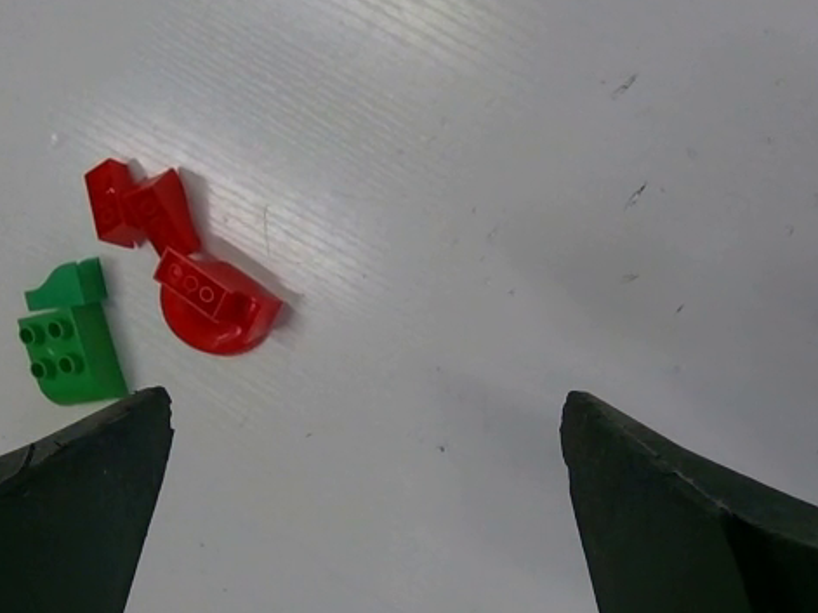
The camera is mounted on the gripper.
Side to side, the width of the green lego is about 0.038m.
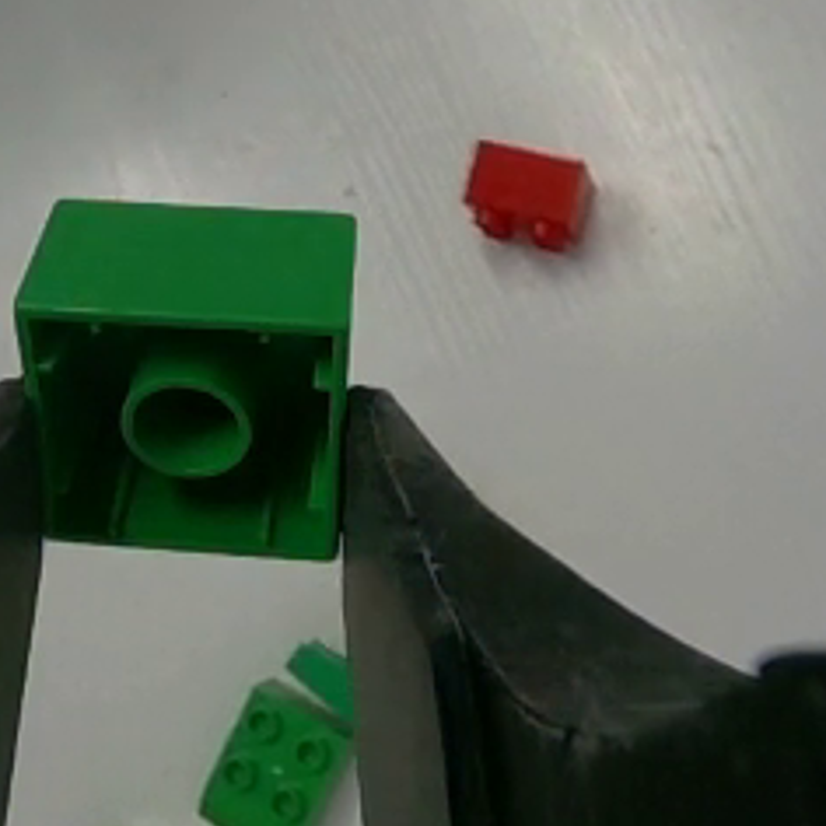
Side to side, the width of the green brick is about 0.031m.
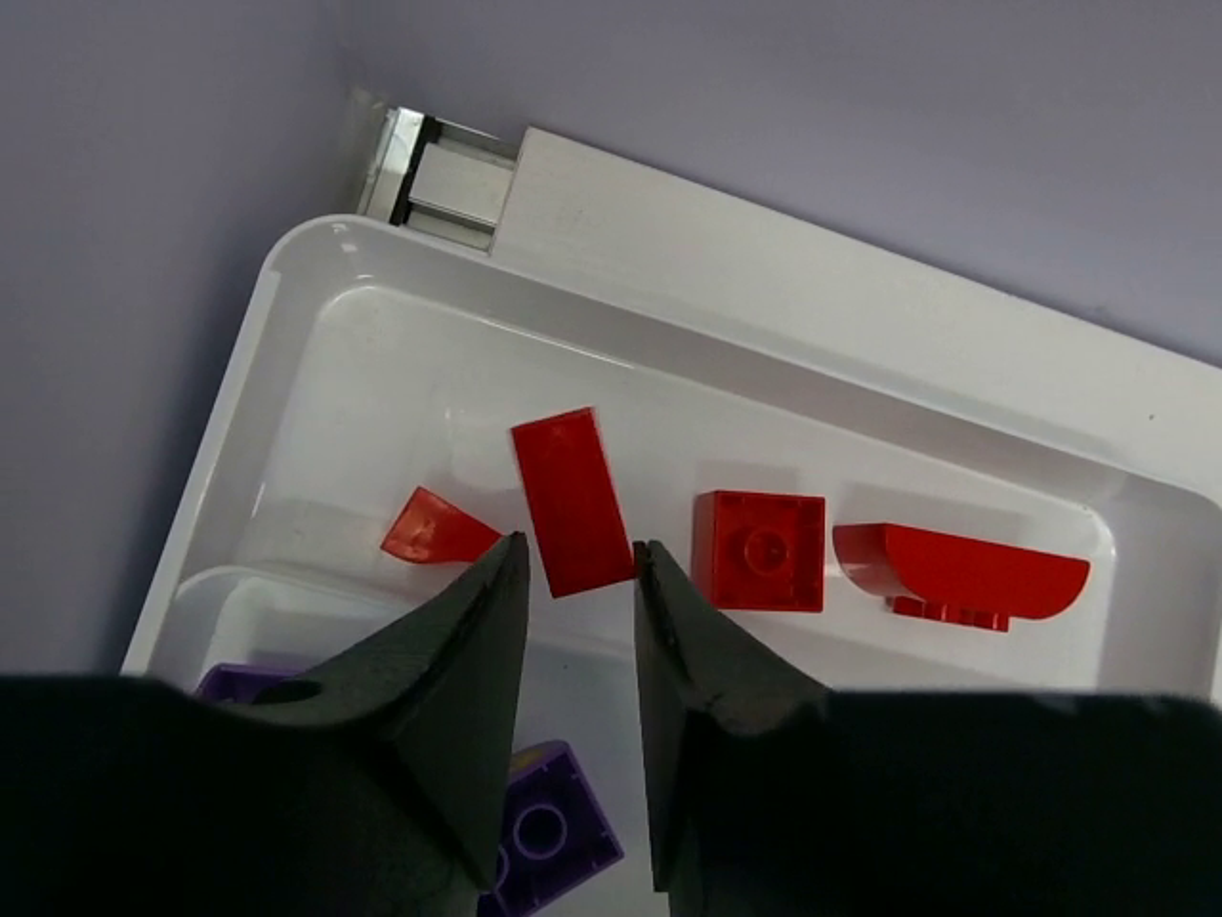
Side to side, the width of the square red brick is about 0.035m.
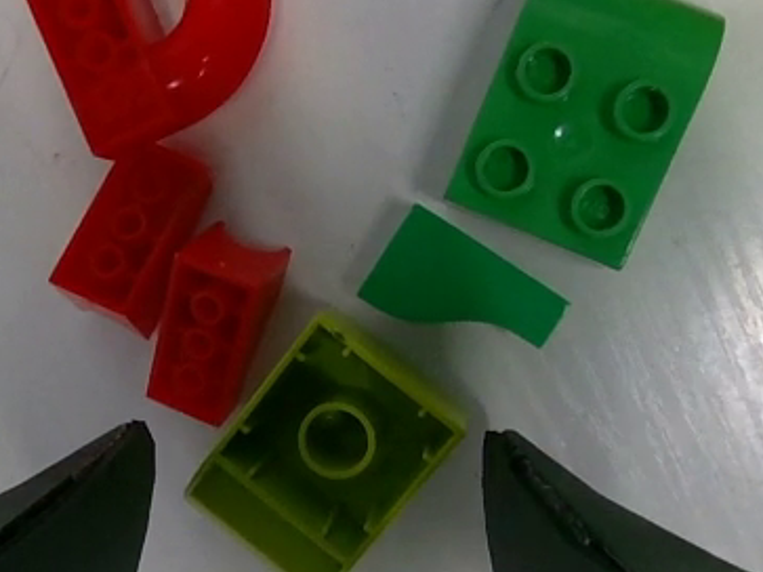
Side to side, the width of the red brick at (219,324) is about 0.017m.
